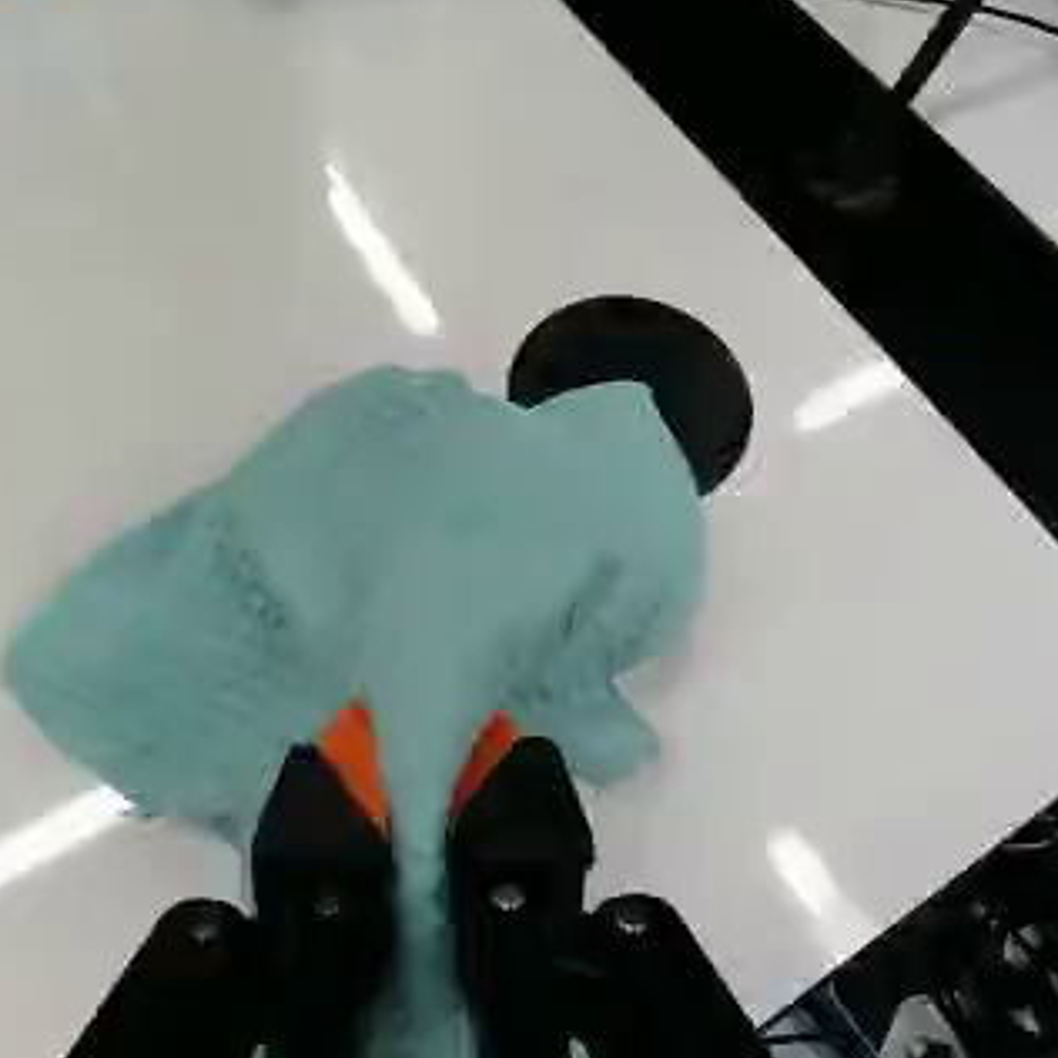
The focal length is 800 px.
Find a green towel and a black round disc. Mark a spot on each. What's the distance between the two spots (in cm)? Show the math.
Green towel: pixel (433, 550), depth ≈ 18.0 cm
Black round disc: pixel (604, 339), depth ≈ 30.0 cm
Difference in the image plane ≈ 10.6 cm
Depth difference = 30.0 - 18.0 = 12.0 cm
Straight-line distance = √(difference in the image plane² + depth difference²) = √(10.6² + 12.0²) = 16.0 cm
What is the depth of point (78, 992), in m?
0.225
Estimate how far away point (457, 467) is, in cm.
19.5
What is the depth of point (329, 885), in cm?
12.5
